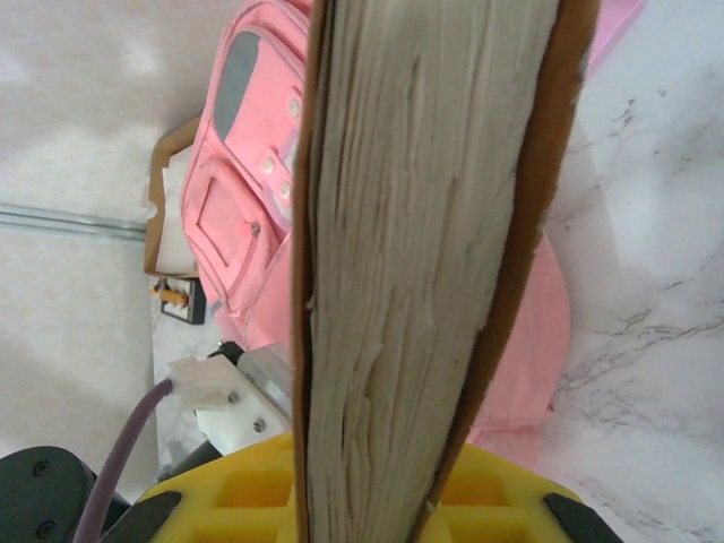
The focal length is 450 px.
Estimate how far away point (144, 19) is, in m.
0.513
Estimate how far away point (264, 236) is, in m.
0.406
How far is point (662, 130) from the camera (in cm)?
24.7
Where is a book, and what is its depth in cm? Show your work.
Pixel: (423, 89)
Edge pixels: (295, 254), (523, 280)
Span in pixels = sqrt((523 - 295)**2 + (280 - 254)**2) = 229 px
Real span ~ 3.0 cm
Depth = focal length * real span / span in pixels = 450 * 3.0 / 229 = 5.9 cm
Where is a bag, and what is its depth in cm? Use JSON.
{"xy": [238, 186], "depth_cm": 44.3}
